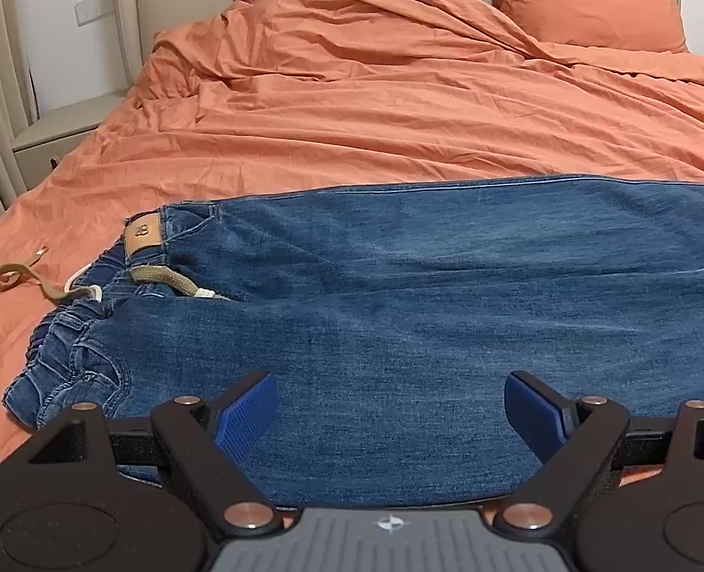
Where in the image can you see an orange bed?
[419, 125]

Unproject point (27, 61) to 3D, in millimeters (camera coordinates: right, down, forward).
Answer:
(-1289, -845, 1352)

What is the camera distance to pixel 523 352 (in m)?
0.35

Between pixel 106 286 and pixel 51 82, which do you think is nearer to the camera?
pixel 106 286

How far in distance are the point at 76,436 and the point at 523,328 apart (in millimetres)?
333

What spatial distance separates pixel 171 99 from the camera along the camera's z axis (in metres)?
0.98

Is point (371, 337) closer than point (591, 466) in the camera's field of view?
No

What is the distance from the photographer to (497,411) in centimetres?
31.2

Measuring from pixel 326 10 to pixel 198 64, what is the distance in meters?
0.35

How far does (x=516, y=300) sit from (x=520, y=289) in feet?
0.04

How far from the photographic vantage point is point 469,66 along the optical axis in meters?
0.94

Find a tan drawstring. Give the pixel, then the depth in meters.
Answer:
(25, 276), 0.467 meters

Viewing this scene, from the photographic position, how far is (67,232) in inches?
21.34

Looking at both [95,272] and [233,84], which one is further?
[233,84]

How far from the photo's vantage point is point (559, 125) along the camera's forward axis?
0.68 meters

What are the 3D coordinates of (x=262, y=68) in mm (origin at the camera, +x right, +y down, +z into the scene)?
(-214, -501, 992)

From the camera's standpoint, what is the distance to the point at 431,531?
0.06 meters

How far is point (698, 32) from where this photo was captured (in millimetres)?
1253

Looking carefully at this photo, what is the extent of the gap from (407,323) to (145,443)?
0.29m
